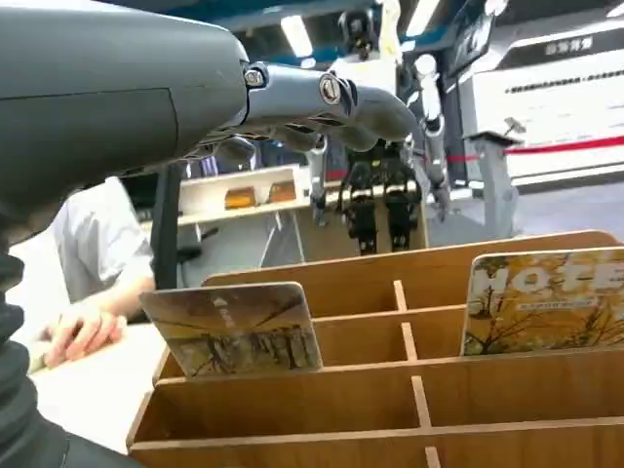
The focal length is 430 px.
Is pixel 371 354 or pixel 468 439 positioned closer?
pixel 468 439

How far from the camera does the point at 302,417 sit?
0.13m

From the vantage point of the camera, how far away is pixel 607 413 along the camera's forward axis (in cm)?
11.9

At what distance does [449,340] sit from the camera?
0.14 metres

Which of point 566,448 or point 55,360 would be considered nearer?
point 566,448

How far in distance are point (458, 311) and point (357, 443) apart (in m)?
0.06

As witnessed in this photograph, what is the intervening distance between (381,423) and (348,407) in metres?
0.01

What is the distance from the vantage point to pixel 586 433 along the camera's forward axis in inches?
3.94

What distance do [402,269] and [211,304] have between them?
78mm

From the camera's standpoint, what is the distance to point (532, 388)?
120 millimetres

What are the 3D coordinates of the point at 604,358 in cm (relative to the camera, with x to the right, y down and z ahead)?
(7.9, 3.4, 11.6)

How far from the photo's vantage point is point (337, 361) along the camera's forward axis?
146 mm

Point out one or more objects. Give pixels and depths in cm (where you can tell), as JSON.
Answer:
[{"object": "box", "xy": [511, 385], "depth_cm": 12.1}, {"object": "tree-patterned card", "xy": [233, 329]}]

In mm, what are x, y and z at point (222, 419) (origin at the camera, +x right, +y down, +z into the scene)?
(-29, 60, 135)

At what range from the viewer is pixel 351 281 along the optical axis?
16.4cm

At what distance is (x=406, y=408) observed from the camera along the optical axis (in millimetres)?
126

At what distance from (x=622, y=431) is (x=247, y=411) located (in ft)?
0.33
